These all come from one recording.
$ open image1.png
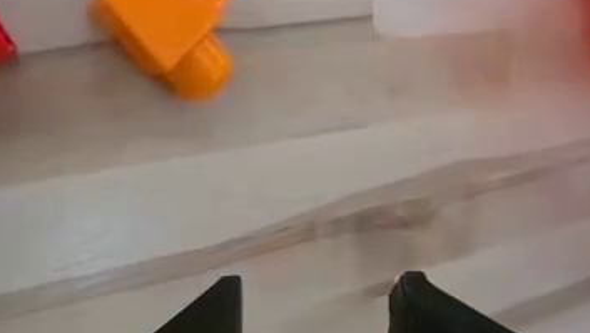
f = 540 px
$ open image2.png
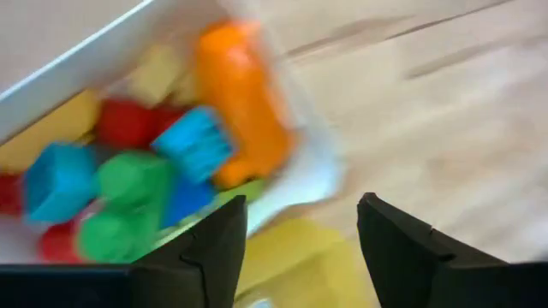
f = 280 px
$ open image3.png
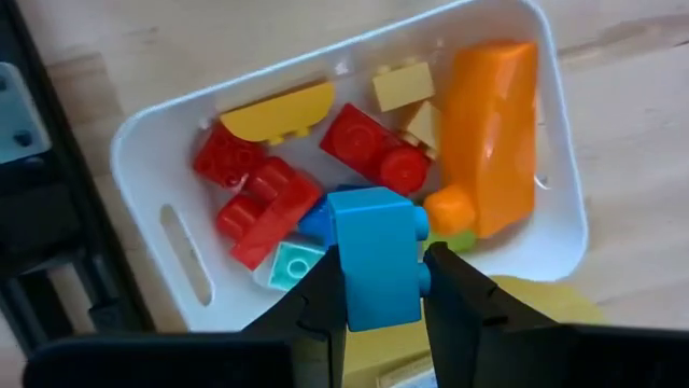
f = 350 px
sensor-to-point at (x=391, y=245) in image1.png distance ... 12.1 inches
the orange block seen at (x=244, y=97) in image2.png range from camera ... 5.9 inches
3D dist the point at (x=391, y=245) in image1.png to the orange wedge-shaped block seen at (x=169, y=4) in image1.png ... 7.0 inches
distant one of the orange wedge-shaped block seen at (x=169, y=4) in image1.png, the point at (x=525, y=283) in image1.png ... the point at (x=525, y=283) in image1.png
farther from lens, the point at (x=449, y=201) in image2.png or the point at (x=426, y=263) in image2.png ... the point at (x=449, y=201) in image2.png
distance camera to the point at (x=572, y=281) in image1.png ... 15.2 inches
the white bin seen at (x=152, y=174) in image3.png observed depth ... 6.7 inches
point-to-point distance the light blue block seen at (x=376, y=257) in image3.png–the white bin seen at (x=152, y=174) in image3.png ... 5.3 inches
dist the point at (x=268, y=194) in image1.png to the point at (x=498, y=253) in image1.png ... 6.6 inches
